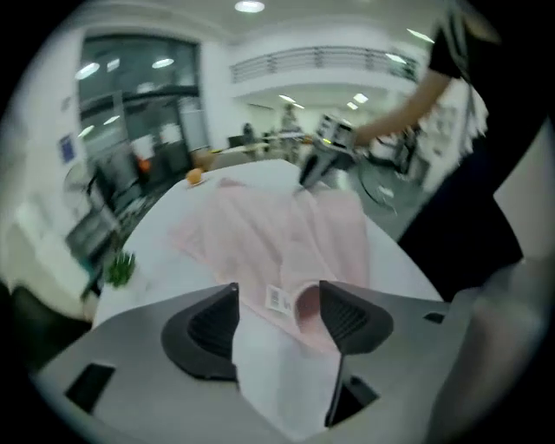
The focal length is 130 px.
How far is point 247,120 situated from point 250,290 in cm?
640.3

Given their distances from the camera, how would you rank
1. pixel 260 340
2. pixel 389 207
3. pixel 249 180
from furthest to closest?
pixel 389 207, pixel 249 180, pixel 260 340

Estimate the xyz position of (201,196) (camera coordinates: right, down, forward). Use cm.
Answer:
(-28.0, -9.1, 43.5)

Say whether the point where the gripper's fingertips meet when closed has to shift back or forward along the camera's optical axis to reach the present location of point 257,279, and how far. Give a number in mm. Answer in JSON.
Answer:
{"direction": "forward", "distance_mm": 77}

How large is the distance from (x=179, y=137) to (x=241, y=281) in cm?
438.1

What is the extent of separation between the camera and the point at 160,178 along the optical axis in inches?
99.11

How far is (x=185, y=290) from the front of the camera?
0.577 ft

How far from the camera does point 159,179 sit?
250.6cm

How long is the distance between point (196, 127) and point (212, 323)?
498.3 cm

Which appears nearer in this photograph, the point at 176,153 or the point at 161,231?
the point at 161,231

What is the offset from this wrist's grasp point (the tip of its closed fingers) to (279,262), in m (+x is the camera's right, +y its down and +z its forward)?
(-0.005, 0.013, 0.093)

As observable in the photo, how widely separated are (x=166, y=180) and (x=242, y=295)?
155.36 inches

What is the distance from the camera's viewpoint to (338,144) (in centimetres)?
25.9

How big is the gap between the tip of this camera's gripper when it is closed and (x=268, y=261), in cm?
10.2

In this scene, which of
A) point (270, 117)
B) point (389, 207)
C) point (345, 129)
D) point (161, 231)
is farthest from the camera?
point (270, 117)

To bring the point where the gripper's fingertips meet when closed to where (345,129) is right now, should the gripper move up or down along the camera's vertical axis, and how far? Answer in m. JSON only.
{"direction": "up", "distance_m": 0.258}

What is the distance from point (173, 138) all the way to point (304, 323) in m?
4.374

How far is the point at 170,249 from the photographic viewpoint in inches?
9.79

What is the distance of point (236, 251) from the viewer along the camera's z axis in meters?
0.231

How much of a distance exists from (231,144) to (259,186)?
4.181 m

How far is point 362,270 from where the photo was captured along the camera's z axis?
17.1cm

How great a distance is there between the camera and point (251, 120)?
15.225 ft

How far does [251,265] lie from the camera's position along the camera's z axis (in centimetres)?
20.6

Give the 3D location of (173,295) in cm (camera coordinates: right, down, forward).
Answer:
(-17.6, 12.6, 16.8)

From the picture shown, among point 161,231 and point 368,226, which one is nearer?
point 368,226

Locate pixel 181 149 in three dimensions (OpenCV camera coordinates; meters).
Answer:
(-2.692, -2.005, 2.891)

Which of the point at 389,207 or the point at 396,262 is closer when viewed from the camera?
the point at 396,262
